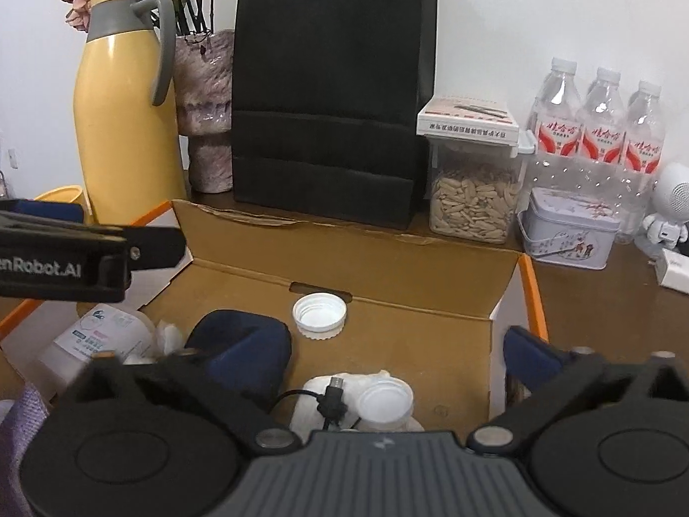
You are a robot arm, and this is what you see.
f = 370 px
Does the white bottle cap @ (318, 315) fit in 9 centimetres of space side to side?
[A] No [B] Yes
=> B
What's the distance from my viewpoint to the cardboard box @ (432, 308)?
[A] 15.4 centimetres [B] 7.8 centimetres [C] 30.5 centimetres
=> C
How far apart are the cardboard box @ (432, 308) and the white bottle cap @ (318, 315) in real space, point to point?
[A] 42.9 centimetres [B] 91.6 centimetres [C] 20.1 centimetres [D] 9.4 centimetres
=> D
